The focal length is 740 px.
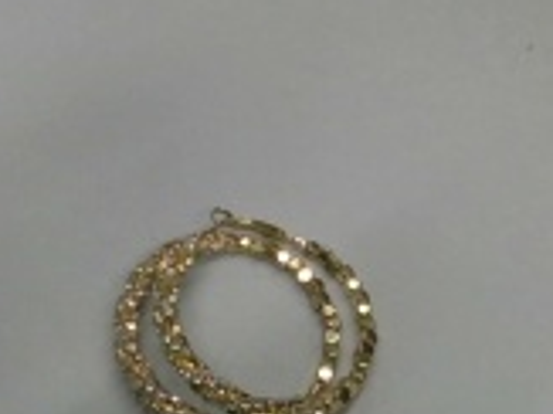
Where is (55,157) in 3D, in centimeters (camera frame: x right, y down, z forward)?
(-5.0, -1.1, 16.3)

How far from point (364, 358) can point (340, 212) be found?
3.5cm

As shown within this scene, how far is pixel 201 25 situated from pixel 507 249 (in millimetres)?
95

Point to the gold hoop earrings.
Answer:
[242,327]

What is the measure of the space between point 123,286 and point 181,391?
25 mm

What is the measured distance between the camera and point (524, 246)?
0.168m

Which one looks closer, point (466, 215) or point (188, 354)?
point (188, 354)

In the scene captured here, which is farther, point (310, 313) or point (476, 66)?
point (476, 66)

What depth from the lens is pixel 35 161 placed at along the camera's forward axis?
16.2 cm

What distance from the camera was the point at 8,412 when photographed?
12.9 centimetres

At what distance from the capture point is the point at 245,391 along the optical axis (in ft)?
0.454

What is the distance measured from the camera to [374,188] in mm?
171

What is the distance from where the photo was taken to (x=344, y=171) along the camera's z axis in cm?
17.3

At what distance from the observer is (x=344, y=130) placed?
0.180 meters

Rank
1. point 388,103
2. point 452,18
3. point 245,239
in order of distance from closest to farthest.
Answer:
1. point 245,239
2. point 388,103
3. point 452,18

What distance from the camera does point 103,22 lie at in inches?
7.47

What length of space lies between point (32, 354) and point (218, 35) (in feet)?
0.318

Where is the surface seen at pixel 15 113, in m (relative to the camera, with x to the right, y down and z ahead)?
(-0.061, -0.022, 0.168)
